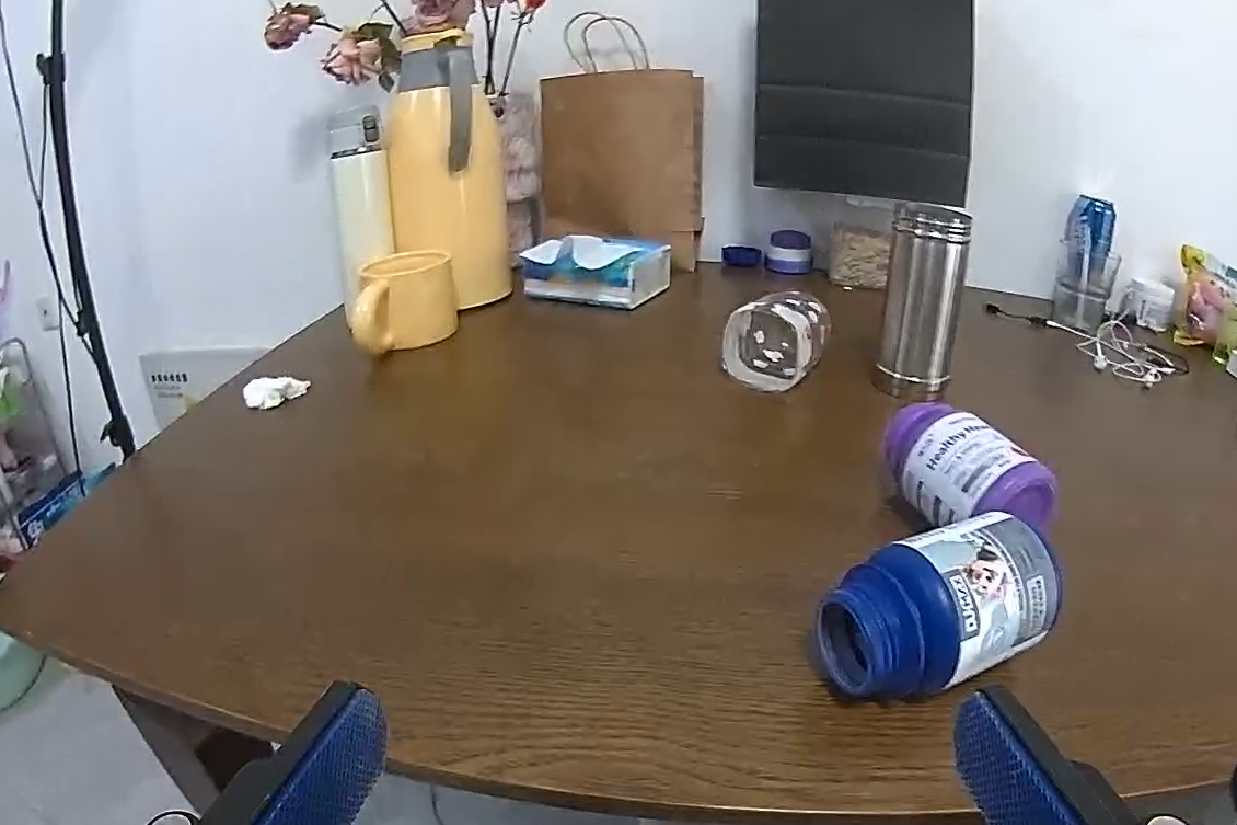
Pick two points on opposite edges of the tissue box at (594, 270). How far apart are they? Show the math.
True size ≈ 16.5 cm
Opposite edges: (519, 263), (669, 278)
Size in pixels = sqrt((669 - 519)^2 + (278 - 263)^2) = 151 px
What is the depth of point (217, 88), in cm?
79.3
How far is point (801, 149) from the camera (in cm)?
69.0
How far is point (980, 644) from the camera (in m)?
0.226
